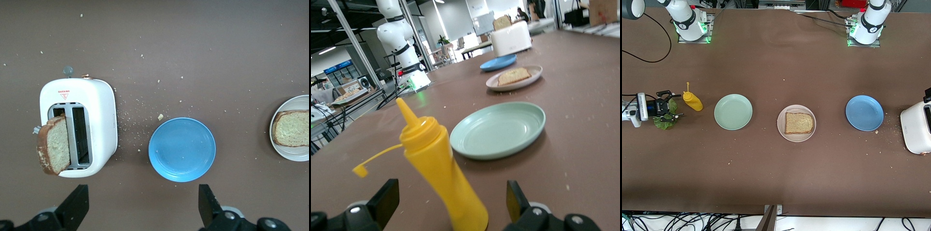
- Determine the distance from point [600, 13] to point [453, 121]. Answer in cm.
= 113.4
- Distance of point [600, 13] from the lens? Answer in cm.
= 106.3
- Given point [413, 97] and point [489, 131], return the one farther from the camera.
= point [413, 97]
- What is the depth value of point [453, 121]? Answer in cm.
= 53.7
- Is the separation between point [536, 179] and the camera under 60 cm? Answer yes or no.
= yes
- quick check: point [462, 201] or point [427, 158] closer to cam?
= point [427, 158]
- Please compute the straight-line distance between point [413, 97] and point [536, 179]. Answer in cm.
= 85.7
